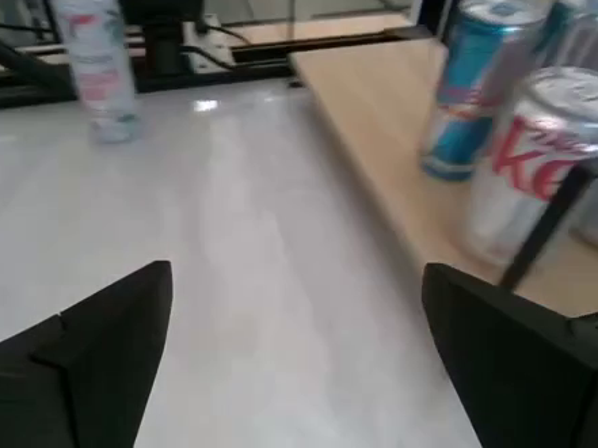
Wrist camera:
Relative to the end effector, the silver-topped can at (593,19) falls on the right.
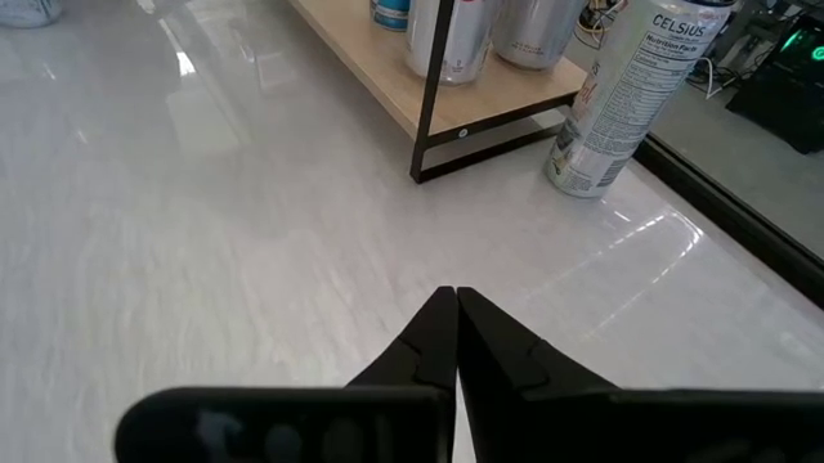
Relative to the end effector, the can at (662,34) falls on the right.
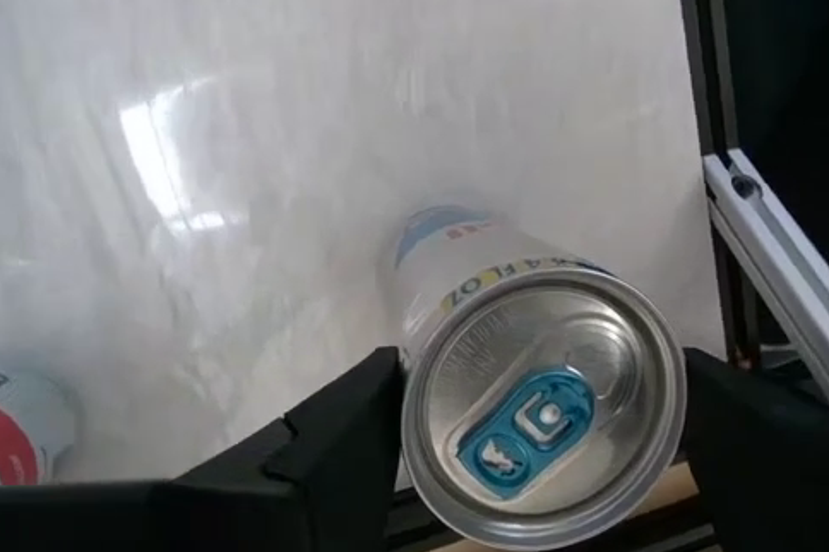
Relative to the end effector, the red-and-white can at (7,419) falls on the left.
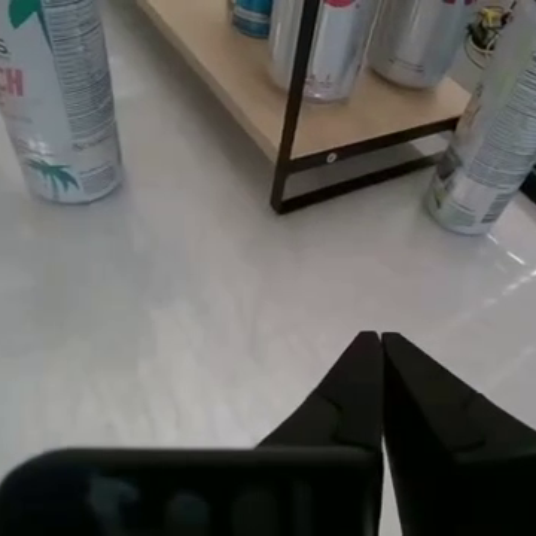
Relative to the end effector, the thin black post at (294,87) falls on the left.
